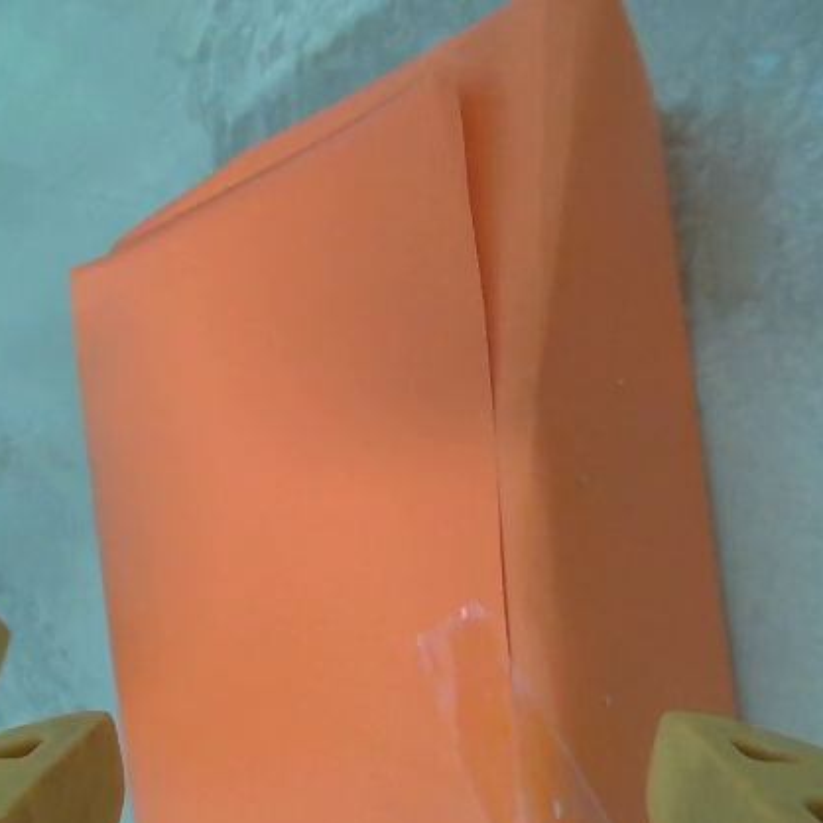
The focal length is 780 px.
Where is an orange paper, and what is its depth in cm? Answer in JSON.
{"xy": [388, 373], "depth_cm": 13.7}
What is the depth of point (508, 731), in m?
0.126
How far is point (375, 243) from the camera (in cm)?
13.8
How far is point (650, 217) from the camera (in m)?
0.147
